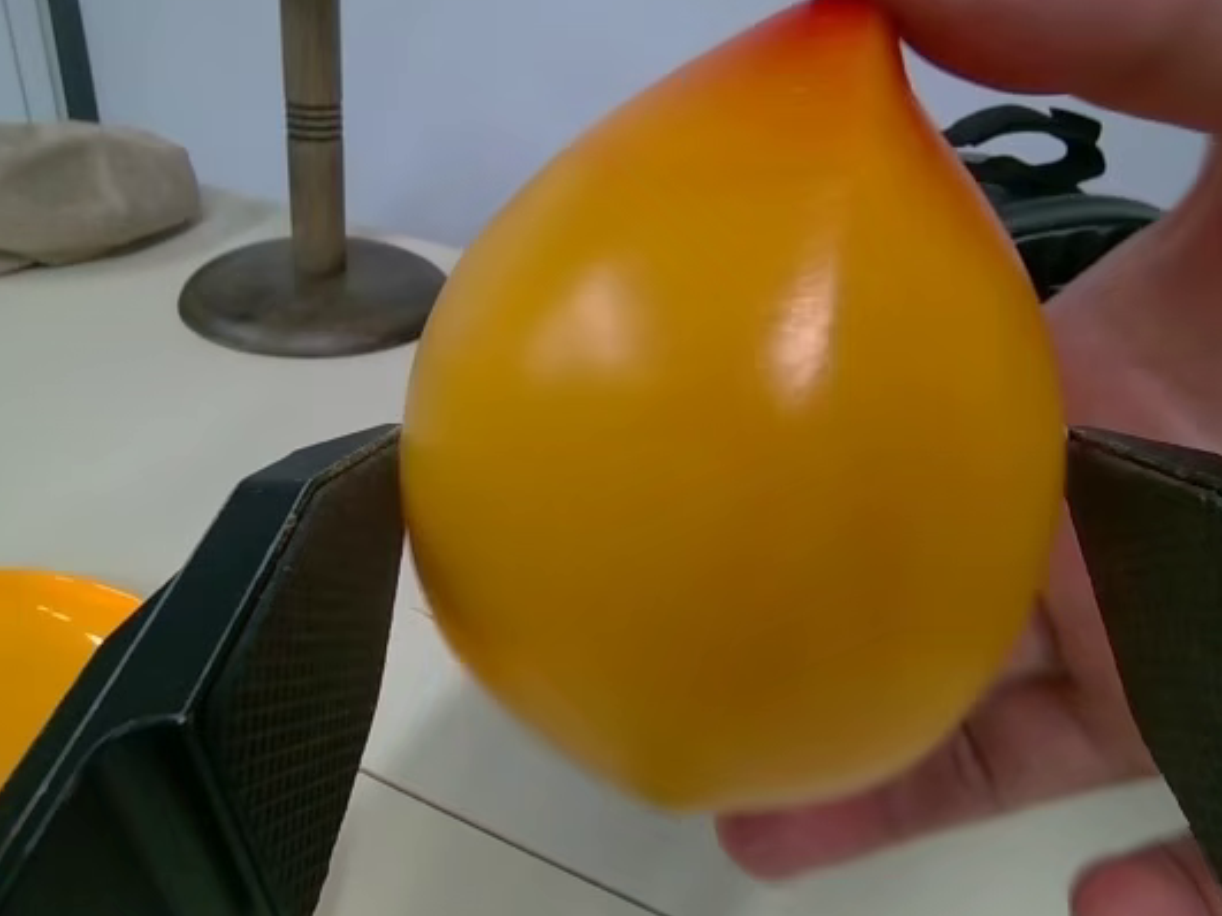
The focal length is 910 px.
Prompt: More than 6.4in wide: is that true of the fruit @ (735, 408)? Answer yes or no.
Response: No.

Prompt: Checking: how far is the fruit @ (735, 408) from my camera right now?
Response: 7.6cm.

